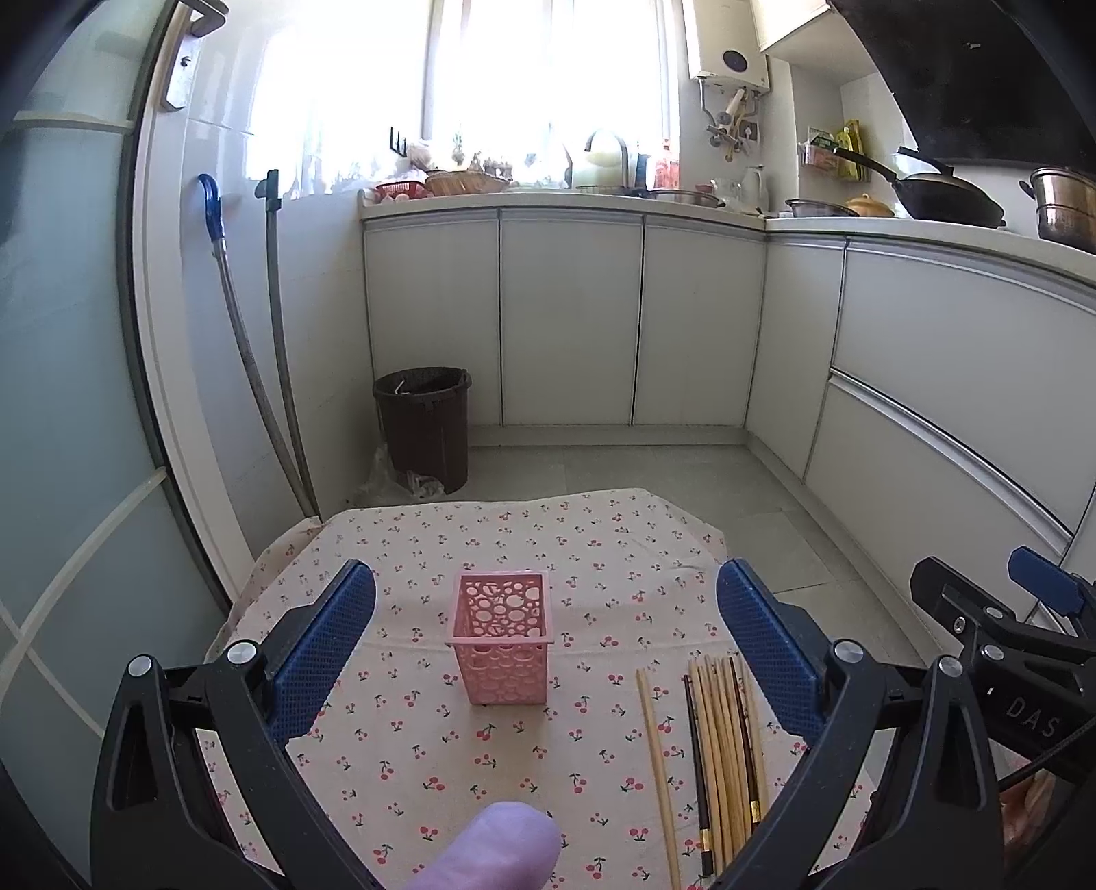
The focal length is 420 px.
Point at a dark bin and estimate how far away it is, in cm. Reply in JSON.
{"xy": [424, 403], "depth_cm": 95.9}
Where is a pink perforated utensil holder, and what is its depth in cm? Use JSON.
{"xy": [500, 641], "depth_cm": 27.1}
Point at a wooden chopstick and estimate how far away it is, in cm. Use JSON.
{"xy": [641, 675], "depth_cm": 34.2}
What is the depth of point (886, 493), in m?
0.667
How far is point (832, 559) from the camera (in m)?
0.834
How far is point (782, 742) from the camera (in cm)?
25.7
